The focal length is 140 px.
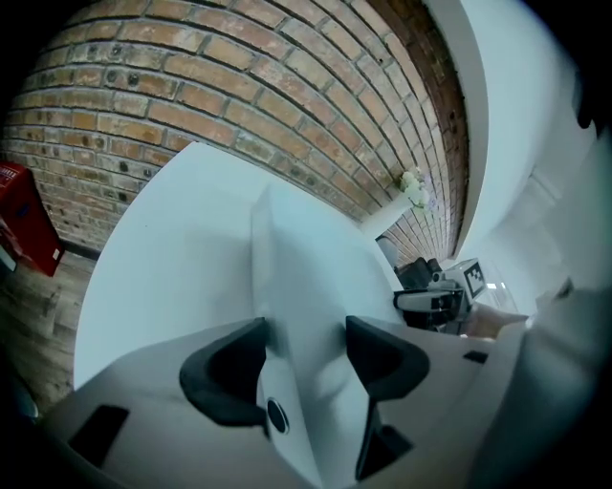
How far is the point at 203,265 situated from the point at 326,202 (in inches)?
19.11

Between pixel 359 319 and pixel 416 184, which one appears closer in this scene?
pixel 359 319

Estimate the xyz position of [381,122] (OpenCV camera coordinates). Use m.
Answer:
(0.229, -0.376, 0.333)

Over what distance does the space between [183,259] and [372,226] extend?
63.5cm

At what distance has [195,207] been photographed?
0.173 m

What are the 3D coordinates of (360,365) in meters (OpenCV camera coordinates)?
(0.031, 0.069, 0.066)

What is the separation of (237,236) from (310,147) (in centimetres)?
33.6

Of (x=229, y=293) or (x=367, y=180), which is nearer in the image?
(x=229, y=293)

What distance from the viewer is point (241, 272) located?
0.167m

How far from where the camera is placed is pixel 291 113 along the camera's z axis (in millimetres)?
283

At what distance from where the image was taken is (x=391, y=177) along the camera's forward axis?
50.8 cm

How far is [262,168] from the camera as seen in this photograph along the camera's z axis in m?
0.381

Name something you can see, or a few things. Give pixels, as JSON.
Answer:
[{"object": "table", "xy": [162, 267]}, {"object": "brick wall", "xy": [210, 104]}]

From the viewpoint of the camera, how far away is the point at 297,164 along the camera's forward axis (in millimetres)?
400

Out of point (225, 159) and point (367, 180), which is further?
point (367, 180)

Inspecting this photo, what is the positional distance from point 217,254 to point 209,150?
0.975 ft

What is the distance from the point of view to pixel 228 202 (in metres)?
0.220

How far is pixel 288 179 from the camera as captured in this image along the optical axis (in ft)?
1.410
